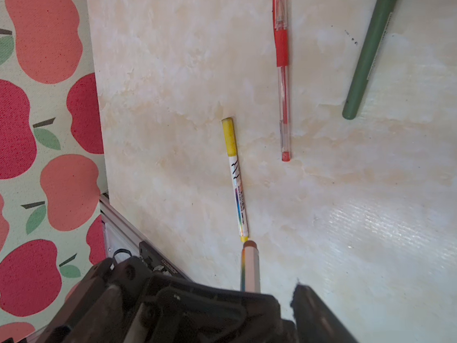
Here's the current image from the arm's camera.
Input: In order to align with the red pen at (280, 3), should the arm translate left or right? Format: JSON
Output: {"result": "right"}
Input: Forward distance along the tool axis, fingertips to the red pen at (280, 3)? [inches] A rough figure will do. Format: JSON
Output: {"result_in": 8}
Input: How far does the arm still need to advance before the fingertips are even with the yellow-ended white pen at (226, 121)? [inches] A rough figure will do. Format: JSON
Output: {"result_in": 9}
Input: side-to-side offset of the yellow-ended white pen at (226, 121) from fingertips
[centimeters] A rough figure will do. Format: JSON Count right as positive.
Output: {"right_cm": 2}
